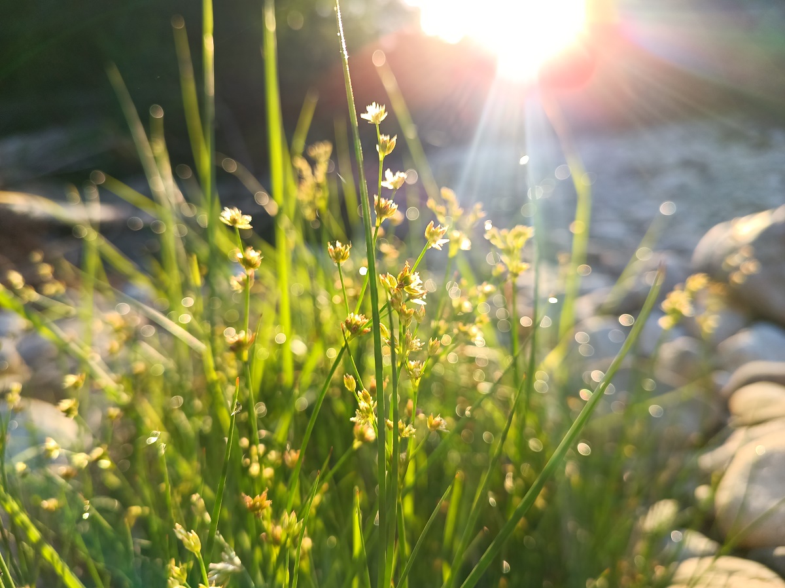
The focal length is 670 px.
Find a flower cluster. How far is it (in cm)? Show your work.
Position in the image: (313, 180)
Edge pixels: (310, 220), (316, 143)
Size in pixels = sqrt((316 - 310)^2 + (220 - 143)^2) = 77 px
Real size ≈ 3.3 cm
Depth = focal length * real size / size in pixels = 670 * 3.3 / 77 = 28.7 cm
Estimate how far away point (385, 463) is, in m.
0.18
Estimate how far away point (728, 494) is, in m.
0.37
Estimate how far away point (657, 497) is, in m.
0.39
